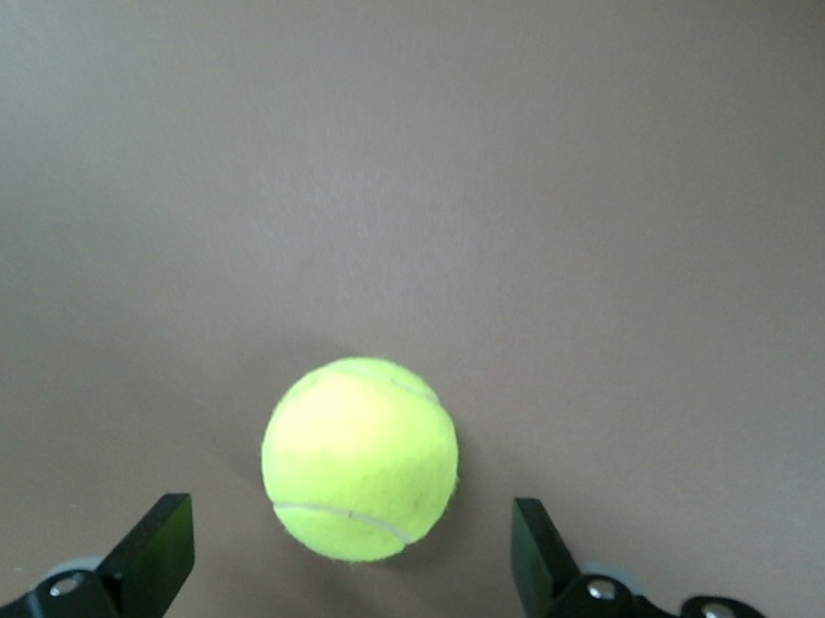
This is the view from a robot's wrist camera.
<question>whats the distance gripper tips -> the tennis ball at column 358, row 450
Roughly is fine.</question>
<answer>Distance is 0.02 m.</answer>
